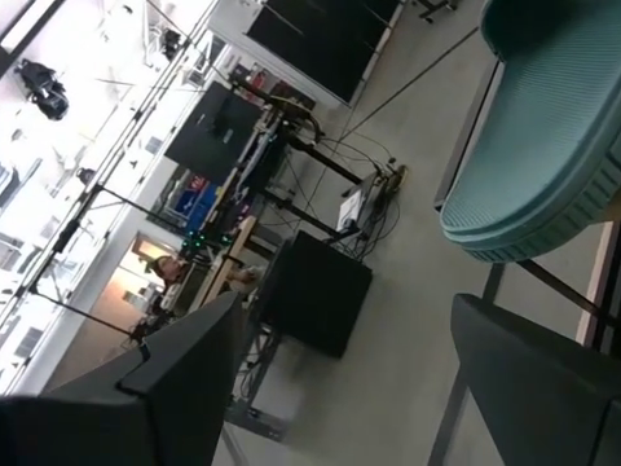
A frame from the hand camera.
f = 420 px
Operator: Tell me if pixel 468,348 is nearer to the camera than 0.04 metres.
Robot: no
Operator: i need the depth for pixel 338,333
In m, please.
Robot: I'd say 2.450 metres.
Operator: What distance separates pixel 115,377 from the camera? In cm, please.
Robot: Somewhere near 6.3 centimetres.
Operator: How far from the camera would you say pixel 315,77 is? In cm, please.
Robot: The camera is 456.8 centimetres from pixel 315,77.
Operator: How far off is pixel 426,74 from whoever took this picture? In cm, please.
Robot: It's about 348.2 centimetres away.
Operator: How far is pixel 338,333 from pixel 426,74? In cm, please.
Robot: Roughly 230.8 centimetres.
